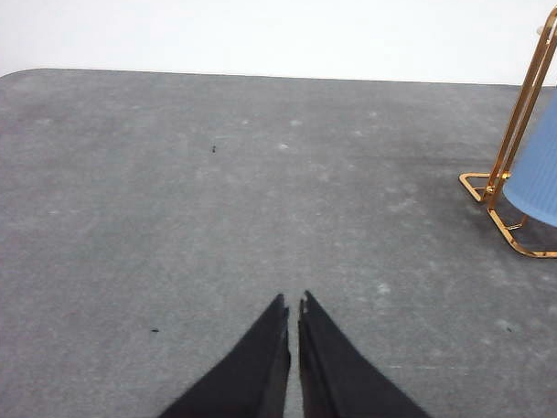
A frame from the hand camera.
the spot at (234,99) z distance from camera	60.4 cm
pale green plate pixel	no pale green plate in view
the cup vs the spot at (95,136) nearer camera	the cup
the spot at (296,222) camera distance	35.2 cm
